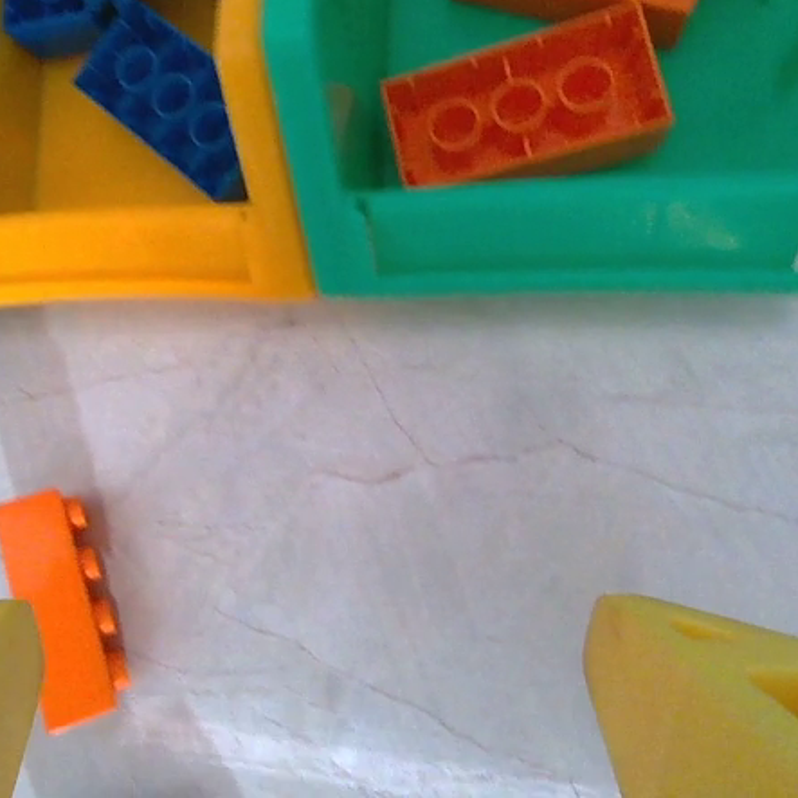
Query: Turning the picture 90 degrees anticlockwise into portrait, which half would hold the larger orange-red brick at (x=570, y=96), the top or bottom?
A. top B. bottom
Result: A.
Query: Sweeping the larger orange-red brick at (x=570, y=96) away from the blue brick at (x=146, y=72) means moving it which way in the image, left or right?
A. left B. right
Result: B.
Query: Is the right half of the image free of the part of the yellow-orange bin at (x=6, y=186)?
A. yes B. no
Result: A.
